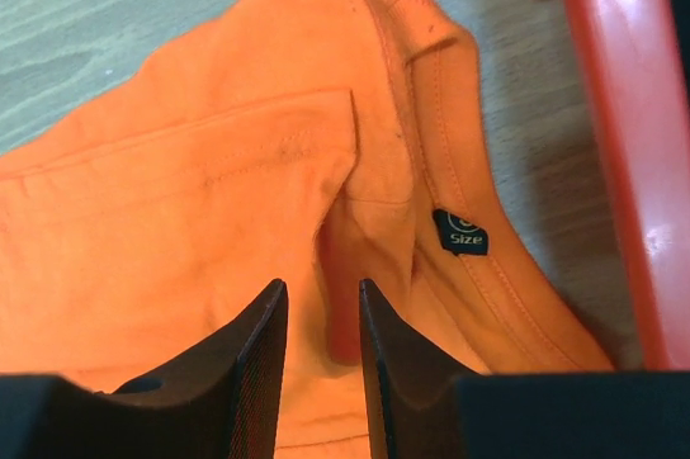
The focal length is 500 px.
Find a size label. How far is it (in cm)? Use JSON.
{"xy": [459, 232], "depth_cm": 16.8}
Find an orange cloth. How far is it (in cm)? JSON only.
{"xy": [185, 211], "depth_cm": 17.5}
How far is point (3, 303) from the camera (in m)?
0.200
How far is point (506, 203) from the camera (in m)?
0.174
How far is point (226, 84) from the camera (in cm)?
15.6
